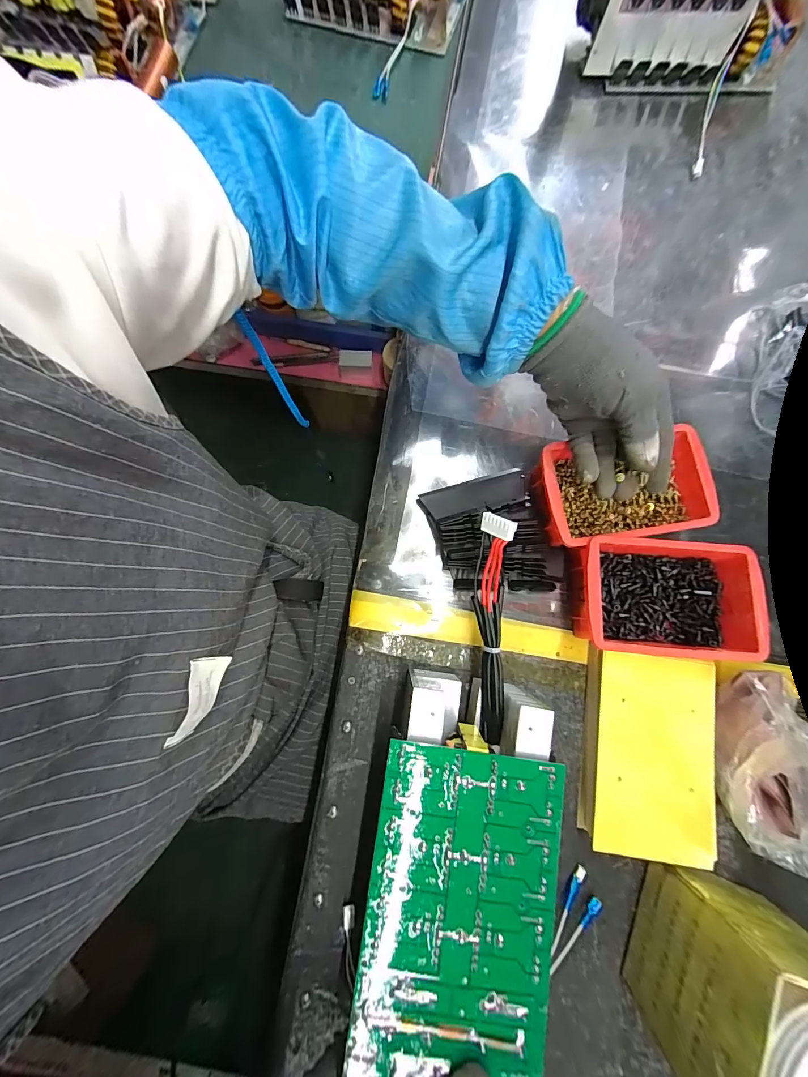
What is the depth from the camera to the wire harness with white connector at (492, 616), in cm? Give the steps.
Edges: (498, 514), (483, 739)
Real span across the view ≈ 18.2 cm
Span in the image = √((498 - 483)² + (739 - 514)²) = 225 px
Focal length ≈ 370 px
Distance = focal length × real span / span in the image = 370 × 18.2 / 225 = 29.9 cm
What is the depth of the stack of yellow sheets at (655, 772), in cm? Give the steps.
Edges: (646, 655), (646, 861)
Real span across the view ≈ 18.2 cm
Span in the image = 861 - 655 = 206 px
Distance = focal length × real span / span in the image = 370 × 18.2 / 206 = 32.7 cm
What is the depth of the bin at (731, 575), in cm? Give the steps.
Edges: (571, 589), (767, 605)
Real span across the view ≈ 17.9 cm
Span in the image = √((767 - 571)² + (605 - 589)²) = 197 px
Distance = focal length × real span / span in the image = 370 × 17.9 / 197 = 33.6 cm
